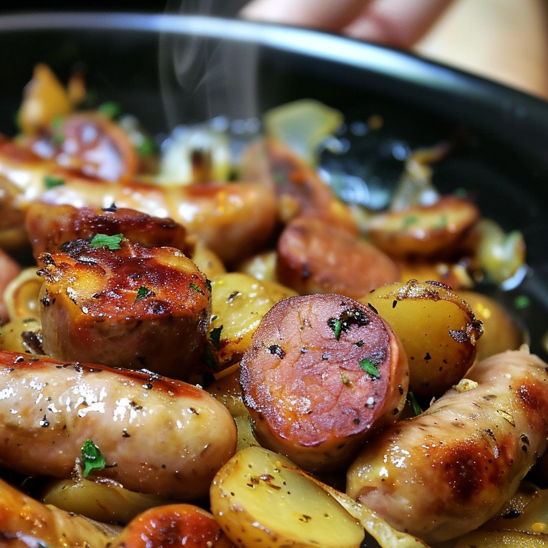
Does the browned sausage slice near (322, 378) measure wider than 5 cm across? (yes/no)
No
In the actual world, the roasted potato half near (281, 511) is how far from the sausage round near (94, 412)?
About 4.0 cm
What's the distance from my viewpoint to the browned sausage slice near (322, 378)?
About 21.0 cm
